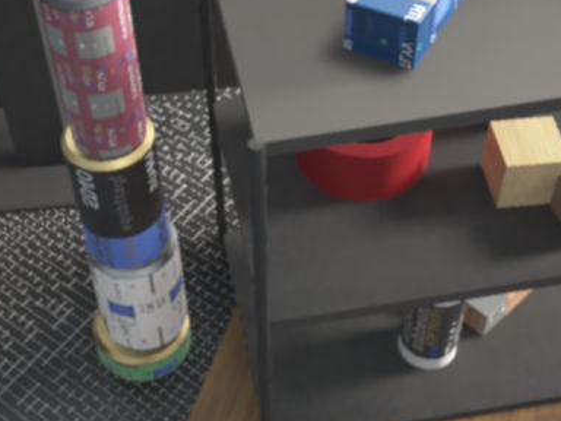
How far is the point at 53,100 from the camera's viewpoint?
93.2 cm

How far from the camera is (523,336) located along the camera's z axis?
2.837 feet

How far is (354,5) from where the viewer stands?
55.2 cm

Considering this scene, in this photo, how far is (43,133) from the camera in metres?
0.965

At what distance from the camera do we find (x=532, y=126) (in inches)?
28.34

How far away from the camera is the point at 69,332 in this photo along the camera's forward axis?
0.881m

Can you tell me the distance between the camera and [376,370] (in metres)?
0.842

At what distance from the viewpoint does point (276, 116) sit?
1.782 ft

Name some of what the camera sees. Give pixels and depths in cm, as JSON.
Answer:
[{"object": "can", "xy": [119, 203], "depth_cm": 68.2}]
